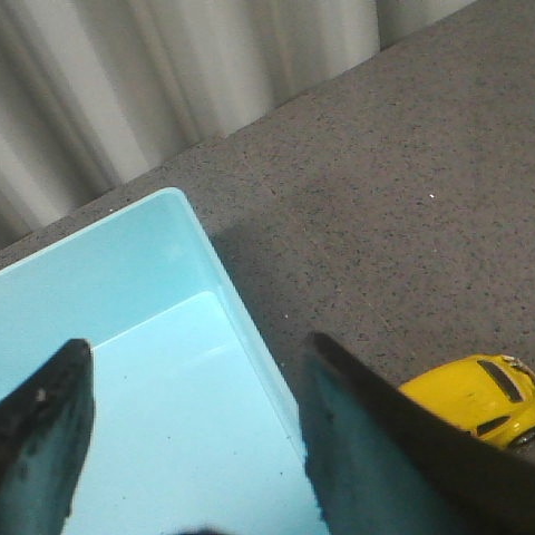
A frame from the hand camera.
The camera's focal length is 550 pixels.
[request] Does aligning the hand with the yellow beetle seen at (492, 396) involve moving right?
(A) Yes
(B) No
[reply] A
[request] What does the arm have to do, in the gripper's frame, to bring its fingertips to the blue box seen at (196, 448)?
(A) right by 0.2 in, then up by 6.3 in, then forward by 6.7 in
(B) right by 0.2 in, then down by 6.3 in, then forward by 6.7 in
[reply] B
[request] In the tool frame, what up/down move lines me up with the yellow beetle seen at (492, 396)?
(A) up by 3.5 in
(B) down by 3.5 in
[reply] B
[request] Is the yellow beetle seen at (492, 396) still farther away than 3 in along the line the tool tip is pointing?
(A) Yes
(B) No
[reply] A
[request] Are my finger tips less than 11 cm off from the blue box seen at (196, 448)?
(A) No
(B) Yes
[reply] A
